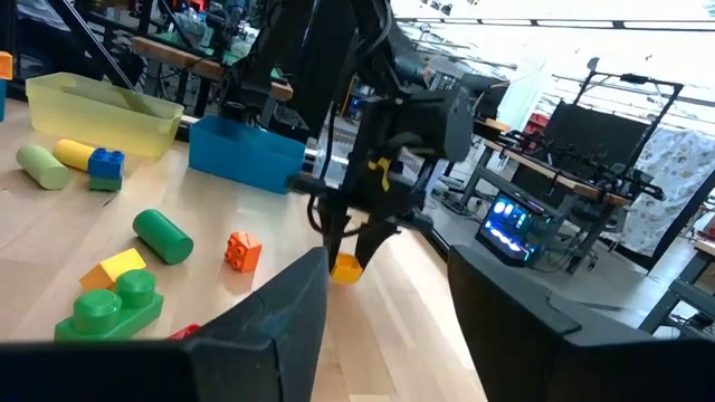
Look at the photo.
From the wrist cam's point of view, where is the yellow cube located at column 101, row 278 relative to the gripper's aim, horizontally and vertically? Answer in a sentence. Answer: Move 20.1 centimetres to the left and 9.6 centimetres down.
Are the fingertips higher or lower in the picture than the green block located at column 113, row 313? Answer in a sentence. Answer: The fingertips are higher in the picture.
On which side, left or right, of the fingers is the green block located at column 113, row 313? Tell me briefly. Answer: Left, as far as I can tell.
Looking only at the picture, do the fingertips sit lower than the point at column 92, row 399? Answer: No.
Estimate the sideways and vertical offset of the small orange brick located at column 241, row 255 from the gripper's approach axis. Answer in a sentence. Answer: To center the small orange brick located at column 241, row 255 on the tool axis, the gripper moves 12.3 centimetres to the left and 12.9 centimetres down.
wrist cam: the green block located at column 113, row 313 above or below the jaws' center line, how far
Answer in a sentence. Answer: Jog 10.0 centimetres down.
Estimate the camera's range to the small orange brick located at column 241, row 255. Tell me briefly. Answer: 37.6 centimetres from the camera.
